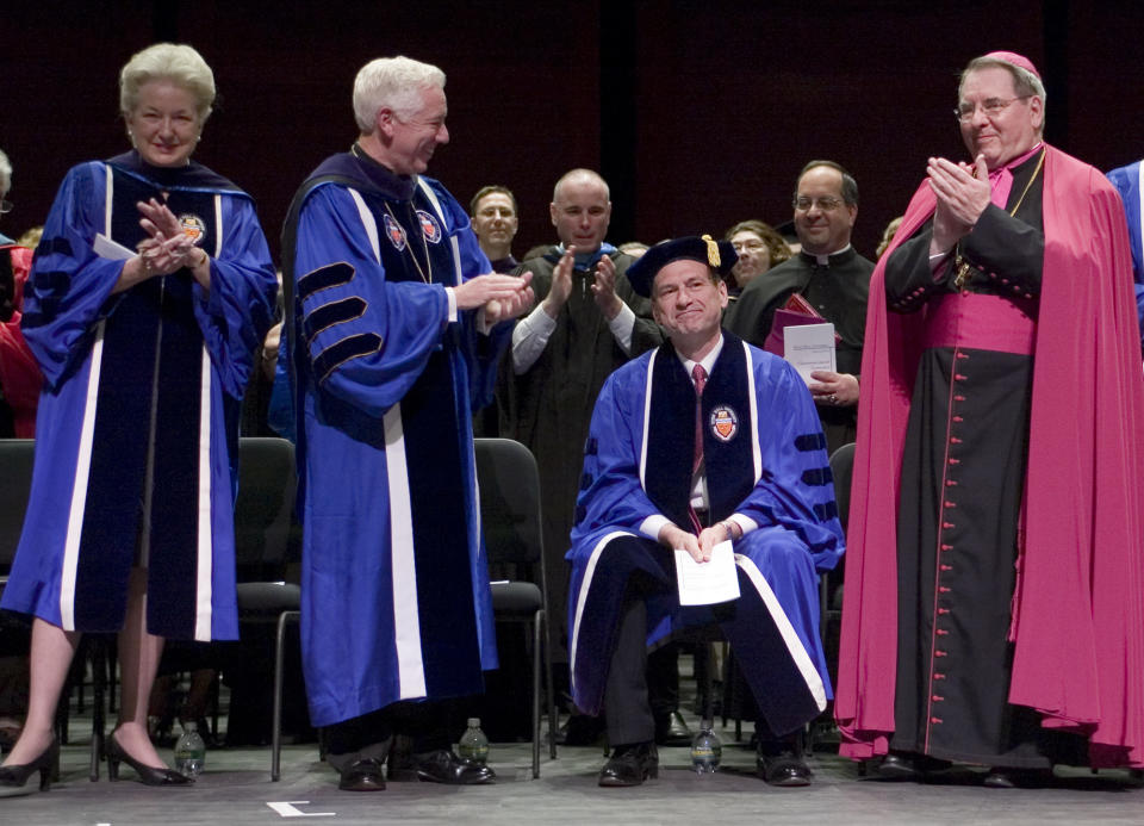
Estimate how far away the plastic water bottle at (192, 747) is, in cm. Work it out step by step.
Endpoints: (194, 722), (191, 779)
Actual span ≈ 17.4 cm
Span in pixels = √((194 - 191)² + (779 - 722)²) = 57 px
Focal length ≈ 1620 px
Distance from the camera = focal length · actual span / span in pixels = 1620 · 17.4 / 57 = 494.5 cm
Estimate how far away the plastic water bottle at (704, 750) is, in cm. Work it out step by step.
Endpoints: (706, 722), (706, 772)
Actual span ≈ 15.4 cm
Span in pixels = 772 - 722 = 50 px
Distance from the camera = focal length · actual span / span in pixels = 1620 · 15.4 / 50 = 499.0 cm
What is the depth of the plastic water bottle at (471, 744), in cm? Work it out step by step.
Endpoints: (473, 717), (473, 763)
Actual span ≈ 14.6 cm
Span in pixels = 763 - 717 = 46 px
Distance from the camera = focal length · actual span / span in pixels = 1620 · 14.6 / 46 = 514.2 cm
